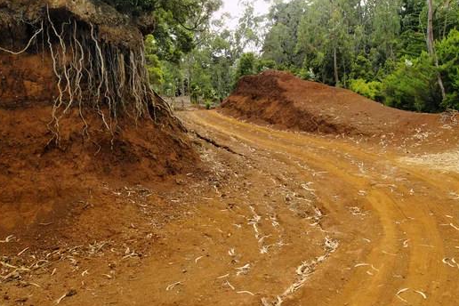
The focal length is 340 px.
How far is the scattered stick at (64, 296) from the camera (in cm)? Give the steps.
Edge pixels: (55, 302), (76, 290)
Actual size ≈ 26.4 cm
Size in pixels = √((76 − 55)² + (302 − 290)²) = 24 px
Distance = focal length × actual size ÷ size in pixels = 340 × 26.4 ÷ 24 = 374.0 cm
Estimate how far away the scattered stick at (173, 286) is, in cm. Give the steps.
Edge pixels: (165, 289), (181, 282)
Actual size ≈ 20.1 cm
Size in pixels = √((181 − 165)² + (289 − 282)²) = 17 px
Distance = focal length × actual size ÷ size in pixels = 340 × 20.1 ÷ 17 = 402.0 cm
